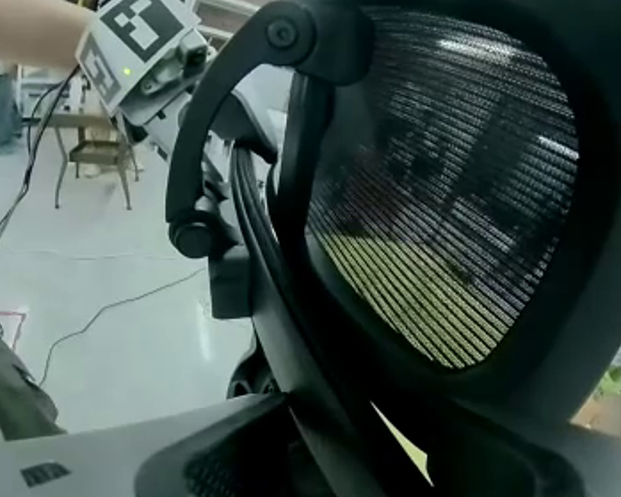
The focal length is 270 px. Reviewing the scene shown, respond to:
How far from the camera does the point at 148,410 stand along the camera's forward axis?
0.884 meters

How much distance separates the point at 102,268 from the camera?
138.7 cm

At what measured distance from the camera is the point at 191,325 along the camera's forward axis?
4.201 feet

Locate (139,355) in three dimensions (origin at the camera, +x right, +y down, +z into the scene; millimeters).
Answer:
(-760, 450, 1062)

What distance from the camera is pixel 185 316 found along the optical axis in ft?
4.323

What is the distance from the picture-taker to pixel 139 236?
170.4 cm

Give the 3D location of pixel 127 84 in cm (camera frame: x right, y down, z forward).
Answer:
(-15.7, -13.6, 19.3)

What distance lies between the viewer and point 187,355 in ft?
3.743

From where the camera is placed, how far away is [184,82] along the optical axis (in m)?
0.214

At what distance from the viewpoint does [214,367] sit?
44.49 inches

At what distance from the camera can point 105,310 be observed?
1.179 metres
